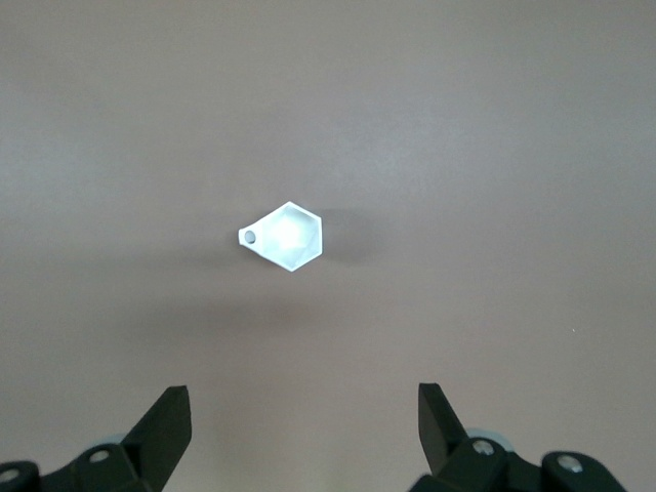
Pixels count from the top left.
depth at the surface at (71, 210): 23.3 in.
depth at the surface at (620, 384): 24.6 in.
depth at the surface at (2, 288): 23.9 in.
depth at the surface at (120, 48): 21.9 in.
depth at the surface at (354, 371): 24.7 in.
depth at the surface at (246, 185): 23.2 in.
